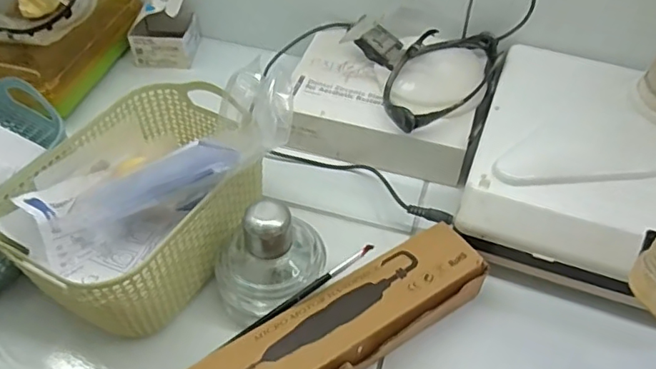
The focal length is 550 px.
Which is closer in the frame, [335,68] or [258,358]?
[258,358]

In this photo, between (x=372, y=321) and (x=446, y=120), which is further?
(x=446, y=120)

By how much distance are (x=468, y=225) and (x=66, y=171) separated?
28.1cm

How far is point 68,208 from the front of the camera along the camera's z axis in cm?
37.3

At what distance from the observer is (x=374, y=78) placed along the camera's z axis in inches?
18.97

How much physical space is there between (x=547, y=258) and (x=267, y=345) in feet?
0.642

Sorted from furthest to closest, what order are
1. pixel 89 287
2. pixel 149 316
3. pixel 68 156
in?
pixel 68 156 → pixel 149 316 → pixel 89 287

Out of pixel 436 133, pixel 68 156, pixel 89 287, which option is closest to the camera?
pixel 89 287

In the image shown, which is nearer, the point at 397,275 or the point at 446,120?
the point at 397,275

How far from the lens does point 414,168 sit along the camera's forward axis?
46.8 cm

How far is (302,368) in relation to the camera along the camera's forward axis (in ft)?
1.040

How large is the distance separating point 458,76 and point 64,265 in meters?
0.336

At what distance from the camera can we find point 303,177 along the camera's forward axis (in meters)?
0.532

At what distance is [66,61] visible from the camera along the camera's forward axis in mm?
509

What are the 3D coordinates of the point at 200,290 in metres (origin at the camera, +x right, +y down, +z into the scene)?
(-0.090, 0.076, 0.392)

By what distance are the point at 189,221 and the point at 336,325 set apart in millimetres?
111

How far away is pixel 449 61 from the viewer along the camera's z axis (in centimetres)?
48.9

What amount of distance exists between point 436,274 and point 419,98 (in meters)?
0.160

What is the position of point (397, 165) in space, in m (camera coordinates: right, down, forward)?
(0.061, -0.016, 0.470)

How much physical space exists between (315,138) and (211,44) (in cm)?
20.9

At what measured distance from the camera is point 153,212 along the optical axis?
0.396 metres

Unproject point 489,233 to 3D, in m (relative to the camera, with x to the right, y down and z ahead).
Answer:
(0.113, 0.034, 0.375)

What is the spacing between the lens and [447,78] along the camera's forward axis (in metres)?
0.471
